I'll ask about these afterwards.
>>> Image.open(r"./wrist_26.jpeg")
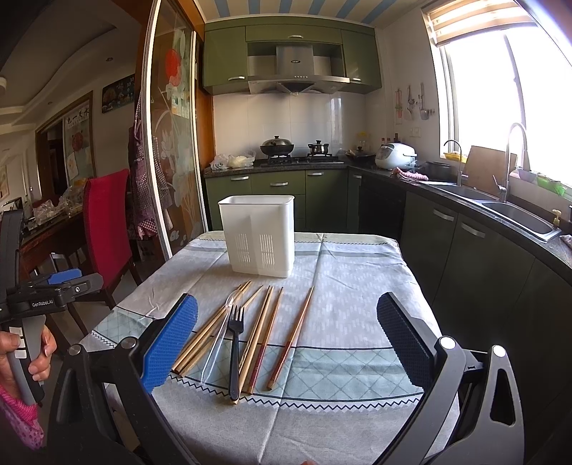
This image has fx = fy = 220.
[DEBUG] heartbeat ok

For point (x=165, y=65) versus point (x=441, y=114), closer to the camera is point (x=165, y=65).
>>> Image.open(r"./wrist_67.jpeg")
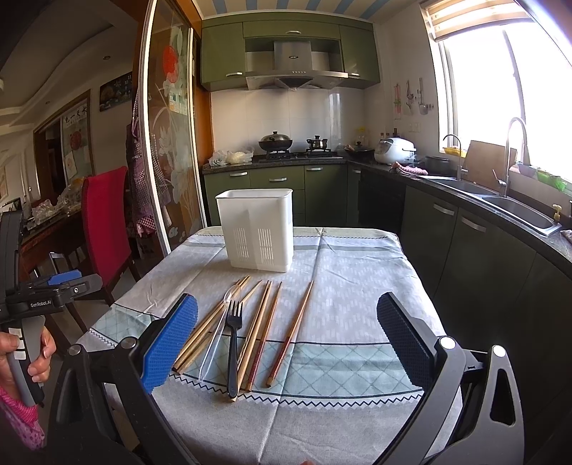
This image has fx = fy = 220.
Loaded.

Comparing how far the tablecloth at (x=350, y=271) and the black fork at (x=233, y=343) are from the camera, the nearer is the black fork.
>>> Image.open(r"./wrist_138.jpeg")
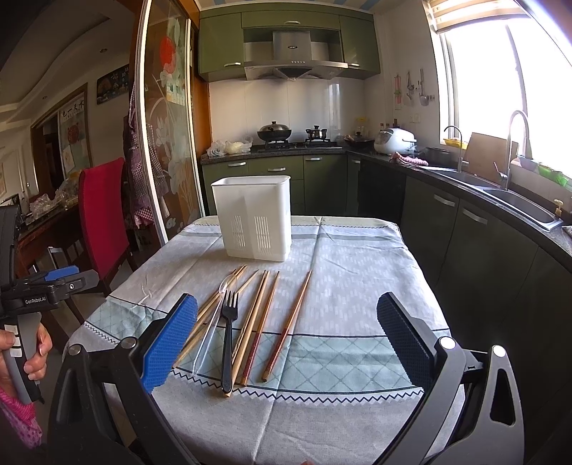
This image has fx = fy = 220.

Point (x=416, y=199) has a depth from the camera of 38 inches.
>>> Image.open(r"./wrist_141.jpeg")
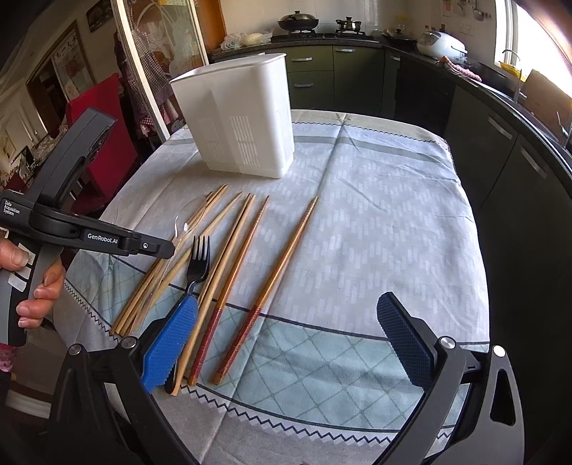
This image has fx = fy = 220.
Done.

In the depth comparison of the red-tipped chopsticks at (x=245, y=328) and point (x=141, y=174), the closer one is the red-tipped chopsticks at (x=245, y=328).
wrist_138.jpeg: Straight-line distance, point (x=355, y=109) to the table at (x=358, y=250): 91 inches.
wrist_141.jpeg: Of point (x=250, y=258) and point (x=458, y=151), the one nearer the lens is point (x=250, y=258).
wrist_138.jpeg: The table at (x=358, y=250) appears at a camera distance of 18 inches.
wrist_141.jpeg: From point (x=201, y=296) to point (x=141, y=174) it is 13 inches.
